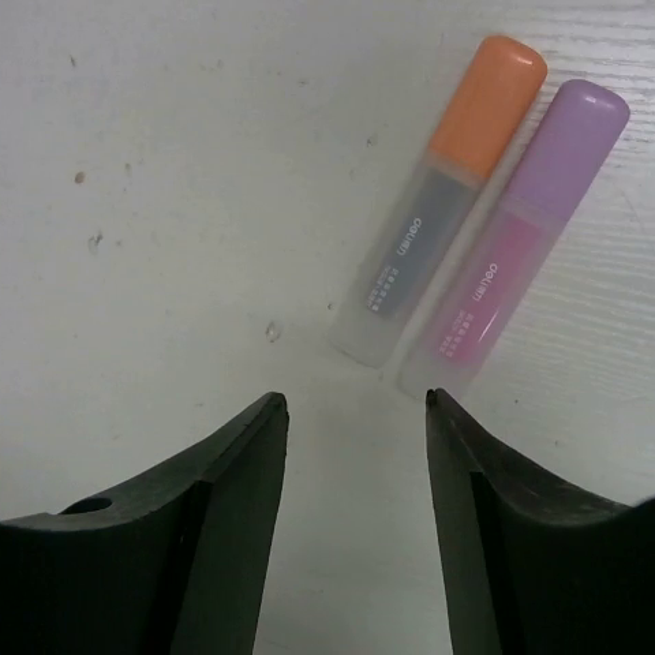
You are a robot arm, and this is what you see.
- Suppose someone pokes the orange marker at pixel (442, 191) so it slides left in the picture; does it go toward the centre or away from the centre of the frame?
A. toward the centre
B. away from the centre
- A
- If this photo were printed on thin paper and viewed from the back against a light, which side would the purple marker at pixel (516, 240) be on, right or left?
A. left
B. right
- A
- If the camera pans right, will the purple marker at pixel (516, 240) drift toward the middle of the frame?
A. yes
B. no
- A
